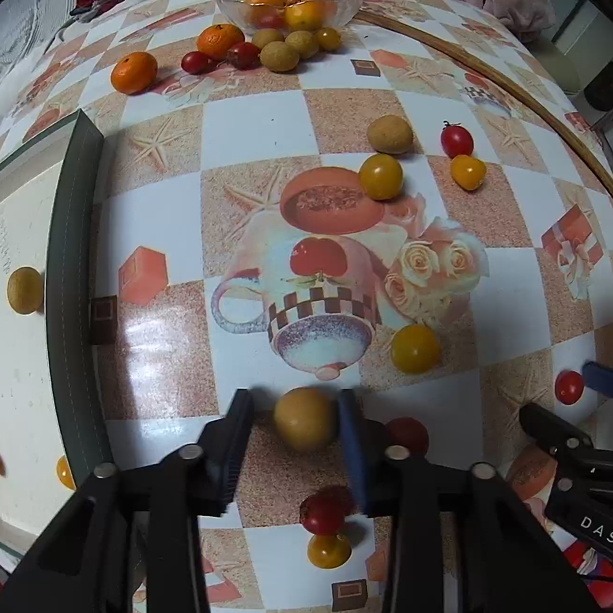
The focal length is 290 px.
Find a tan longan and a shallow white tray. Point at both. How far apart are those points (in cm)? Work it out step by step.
Tan longan: at (305, 419), depth ≈ 10.4 cm
Shallow white tray: at (70, 263), depth ≈ 11.6 cm
Gap in the image plane ≈ 13.8 cm
Depth gap = 11.6 − 10.4 = 1.2 cm
Total distance = √(gap in the image plane² + depth gap²) = √(13.8² + 1.2²) = 13.9 cm
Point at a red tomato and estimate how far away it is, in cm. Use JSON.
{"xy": [456, 141], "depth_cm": 12.8}
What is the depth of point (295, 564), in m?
0.115
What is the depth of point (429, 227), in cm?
13.7
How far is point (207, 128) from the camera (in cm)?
14.4
